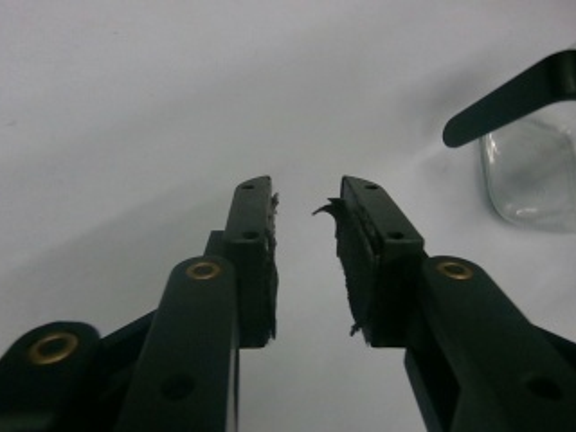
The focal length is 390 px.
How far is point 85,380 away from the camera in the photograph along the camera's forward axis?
54 millimetres

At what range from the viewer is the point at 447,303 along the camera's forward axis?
0.067m

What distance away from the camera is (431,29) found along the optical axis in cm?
23.8

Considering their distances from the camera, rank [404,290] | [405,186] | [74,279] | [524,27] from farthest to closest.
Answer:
[524,27]
[405,186]
[74,279]
[404,290]

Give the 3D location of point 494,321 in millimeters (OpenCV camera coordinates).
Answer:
(33, 17, 63)

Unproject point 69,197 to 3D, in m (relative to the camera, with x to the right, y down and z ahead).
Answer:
(-0.083, -0.007, 0.146)

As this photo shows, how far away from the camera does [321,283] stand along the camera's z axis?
16.9 centimetres

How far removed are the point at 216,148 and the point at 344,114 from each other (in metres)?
0.069

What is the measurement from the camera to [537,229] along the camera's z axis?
21.8 cm

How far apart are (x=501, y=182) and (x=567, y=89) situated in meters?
0.091

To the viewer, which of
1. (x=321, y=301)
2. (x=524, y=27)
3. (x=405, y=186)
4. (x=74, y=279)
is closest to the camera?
(x=74, y=279)

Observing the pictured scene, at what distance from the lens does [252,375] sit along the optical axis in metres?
0.149

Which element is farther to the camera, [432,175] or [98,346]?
[432,175]

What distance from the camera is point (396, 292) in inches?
3.21

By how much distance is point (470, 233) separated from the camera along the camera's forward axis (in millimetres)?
203

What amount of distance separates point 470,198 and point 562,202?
2.62 inches

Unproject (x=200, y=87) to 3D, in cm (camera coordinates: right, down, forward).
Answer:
(-4.0, -5.9, 17.7)

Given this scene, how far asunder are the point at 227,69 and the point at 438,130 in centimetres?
11.7

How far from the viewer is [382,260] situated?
8.0 centimetres

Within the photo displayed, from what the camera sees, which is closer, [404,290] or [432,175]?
[404,290]

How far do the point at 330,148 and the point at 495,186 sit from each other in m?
0.098

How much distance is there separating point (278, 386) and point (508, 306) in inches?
4.21

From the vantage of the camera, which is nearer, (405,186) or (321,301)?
(321,301)
